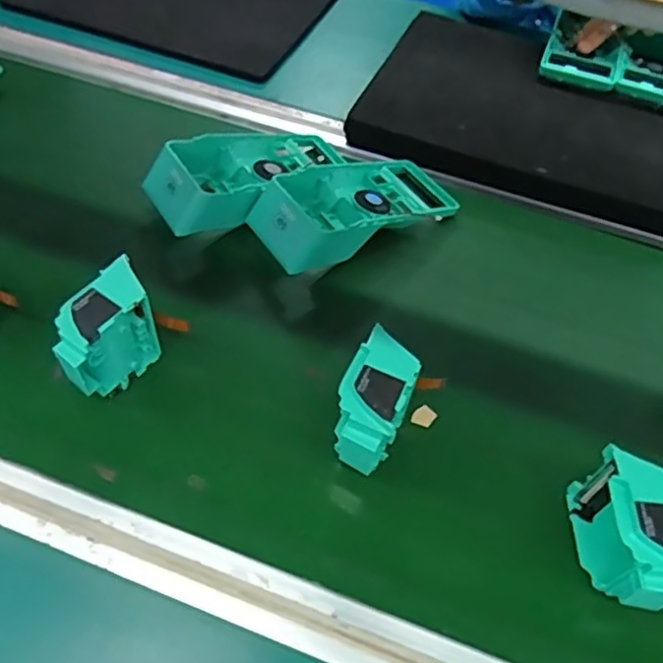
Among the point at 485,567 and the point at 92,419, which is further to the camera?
the point at 92,419

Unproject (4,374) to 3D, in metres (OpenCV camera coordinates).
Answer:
(-0.241, 0.032, 0.459)

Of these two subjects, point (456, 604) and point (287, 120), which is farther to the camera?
point (287, 120)

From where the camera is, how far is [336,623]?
36.7 centimetres

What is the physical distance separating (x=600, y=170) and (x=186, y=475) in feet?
1.544

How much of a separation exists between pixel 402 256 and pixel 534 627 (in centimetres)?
30.6

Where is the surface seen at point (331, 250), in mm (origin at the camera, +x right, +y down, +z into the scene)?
(0, -67, 512)

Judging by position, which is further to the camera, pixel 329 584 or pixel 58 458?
pixel 58 458

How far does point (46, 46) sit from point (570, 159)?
0.579 meters

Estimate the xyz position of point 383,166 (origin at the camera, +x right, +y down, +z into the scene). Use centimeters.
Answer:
(5.0, -15.8, 59.6)

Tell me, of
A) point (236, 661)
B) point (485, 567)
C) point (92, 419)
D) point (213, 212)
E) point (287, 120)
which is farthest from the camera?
point (287, 120)

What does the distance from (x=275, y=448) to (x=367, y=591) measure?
0.109 meters

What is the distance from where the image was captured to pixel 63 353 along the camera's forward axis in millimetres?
406

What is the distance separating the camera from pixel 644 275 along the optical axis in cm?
56.7

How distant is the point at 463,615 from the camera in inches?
15.01

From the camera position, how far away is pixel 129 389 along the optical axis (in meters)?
0.454

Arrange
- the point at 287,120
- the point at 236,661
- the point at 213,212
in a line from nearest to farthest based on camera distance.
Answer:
the point at 236,661, the point at 213,212, the point at 287,120

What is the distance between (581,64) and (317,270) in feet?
1.346

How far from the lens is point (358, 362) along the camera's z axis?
39.9 cm

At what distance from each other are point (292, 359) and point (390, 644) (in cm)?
20.7

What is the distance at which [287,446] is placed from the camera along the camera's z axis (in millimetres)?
427

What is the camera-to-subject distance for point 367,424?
378 mm

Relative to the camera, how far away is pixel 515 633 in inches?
14.92
